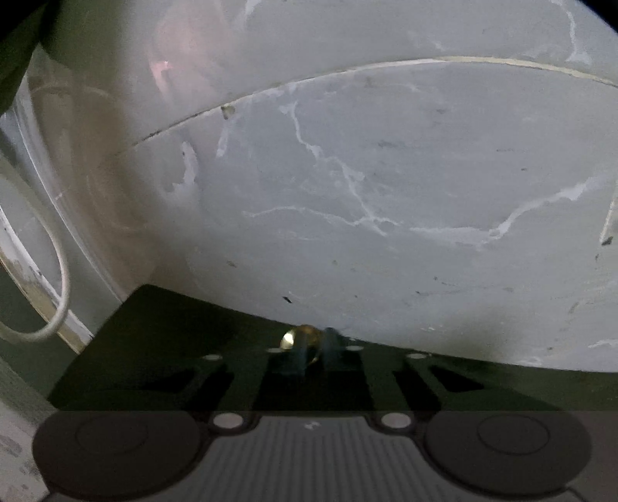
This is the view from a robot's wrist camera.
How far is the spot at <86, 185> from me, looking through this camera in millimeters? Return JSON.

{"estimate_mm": 224}

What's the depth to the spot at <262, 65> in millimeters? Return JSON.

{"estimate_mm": 85}

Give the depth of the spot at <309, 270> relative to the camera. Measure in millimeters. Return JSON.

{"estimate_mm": 151}

